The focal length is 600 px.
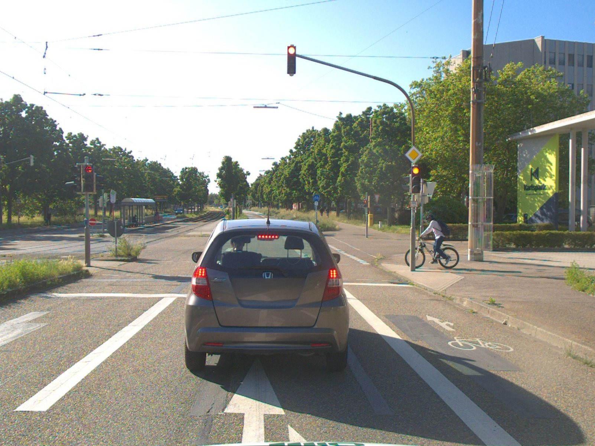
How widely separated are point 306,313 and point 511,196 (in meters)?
63.1

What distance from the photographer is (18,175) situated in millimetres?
66307

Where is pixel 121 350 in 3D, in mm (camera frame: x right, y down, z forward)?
(-2087, 1446, 7103)

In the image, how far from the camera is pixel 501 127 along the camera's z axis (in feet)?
174

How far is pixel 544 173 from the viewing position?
50.2m

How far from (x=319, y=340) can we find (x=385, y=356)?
1.65 meters

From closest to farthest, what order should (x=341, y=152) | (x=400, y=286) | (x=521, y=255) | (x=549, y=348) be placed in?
(x=549, y=348) < (x=400, y=286) < (x=521, y=255) < (x=341, y=152)

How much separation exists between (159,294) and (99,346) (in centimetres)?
510

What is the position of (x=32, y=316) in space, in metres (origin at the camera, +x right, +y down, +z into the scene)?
(-4.16, 1.39, 9.32)

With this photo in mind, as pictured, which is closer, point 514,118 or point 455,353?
point 455,353

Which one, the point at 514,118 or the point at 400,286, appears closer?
the point at 400,286

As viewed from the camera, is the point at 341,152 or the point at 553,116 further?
the point at 341,152

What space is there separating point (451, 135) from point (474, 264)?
38398 millimetres

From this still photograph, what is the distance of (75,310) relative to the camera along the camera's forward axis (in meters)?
10.0

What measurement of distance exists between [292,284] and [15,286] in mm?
8245

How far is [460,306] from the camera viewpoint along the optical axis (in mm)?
11418

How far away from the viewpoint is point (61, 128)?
259ft

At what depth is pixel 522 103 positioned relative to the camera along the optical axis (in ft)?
169

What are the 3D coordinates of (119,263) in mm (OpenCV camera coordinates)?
(-6077, 1319, 20325)

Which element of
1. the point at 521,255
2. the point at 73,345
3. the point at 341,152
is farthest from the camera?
the point at 341,152

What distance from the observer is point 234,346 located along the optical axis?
18.6 feet

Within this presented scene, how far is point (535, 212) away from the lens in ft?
169

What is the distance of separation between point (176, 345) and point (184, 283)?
7102mm
